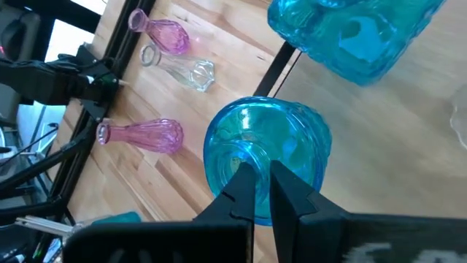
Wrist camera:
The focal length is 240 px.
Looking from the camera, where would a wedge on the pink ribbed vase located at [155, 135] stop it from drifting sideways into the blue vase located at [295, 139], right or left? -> right
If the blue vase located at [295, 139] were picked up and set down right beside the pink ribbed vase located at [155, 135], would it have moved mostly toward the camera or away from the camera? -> away from the camera
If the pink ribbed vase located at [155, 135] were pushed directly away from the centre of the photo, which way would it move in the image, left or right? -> left
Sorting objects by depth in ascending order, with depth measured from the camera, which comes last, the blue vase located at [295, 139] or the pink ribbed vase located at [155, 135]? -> the pink ribbed vase
